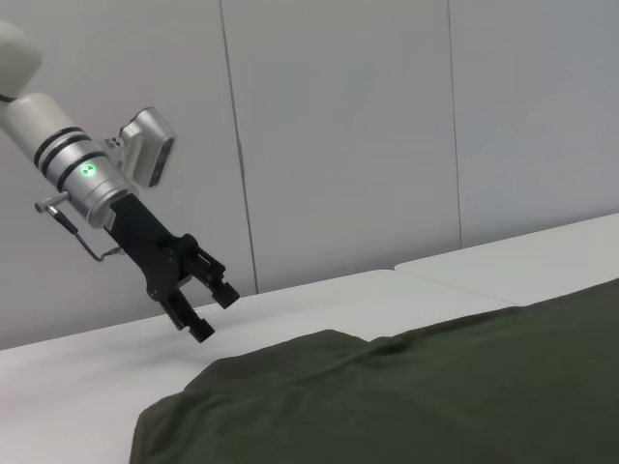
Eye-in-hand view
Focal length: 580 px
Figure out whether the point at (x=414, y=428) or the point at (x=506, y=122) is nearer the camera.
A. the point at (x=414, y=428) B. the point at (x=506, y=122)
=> A
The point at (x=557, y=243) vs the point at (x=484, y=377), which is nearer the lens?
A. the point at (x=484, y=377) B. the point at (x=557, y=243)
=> A
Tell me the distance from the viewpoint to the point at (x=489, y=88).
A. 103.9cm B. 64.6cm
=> A
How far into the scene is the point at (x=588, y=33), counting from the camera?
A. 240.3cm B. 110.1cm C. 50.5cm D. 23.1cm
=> B
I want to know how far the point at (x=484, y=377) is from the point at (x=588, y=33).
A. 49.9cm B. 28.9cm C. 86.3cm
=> C
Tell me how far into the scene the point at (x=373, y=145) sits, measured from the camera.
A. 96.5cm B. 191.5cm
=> A
